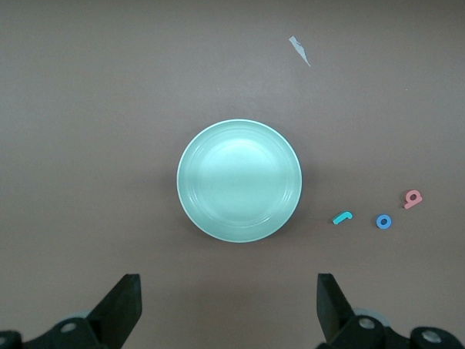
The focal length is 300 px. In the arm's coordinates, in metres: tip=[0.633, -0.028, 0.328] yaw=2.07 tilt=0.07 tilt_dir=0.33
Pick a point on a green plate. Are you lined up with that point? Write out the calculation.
Green plate: at (239, 179)
Going straight down, the gripper lands at: (244, 174)
Error right in the picture ≈ -0.009 m
Error up in the picture ≈ -0.009 m
Picture right, in the arm's axes = (cos(yaw), sin(yaw)) = (cos(2.07), sin(2.07)) = (-0.479, 0.878)
Picture up, in the arm's axes = (-sin(yaw), cos(yaw)) = (-0.878, -0.479)
Move = error right × picture right + error up × picture up = -0.009 × (-0.479, 0.878) + (-0.009) × (-0.878, -0.479) = (0.012, -0.004) m
New position = tip + move = (0.633, -0.028) + (0.012, -0.004) = (0.645, -0.032) m
Length of the move = √(0.012² + (-0.004)²) = 0.013 m
Lined up (within 0.02 m)? 0.013 < 0.02, so yes
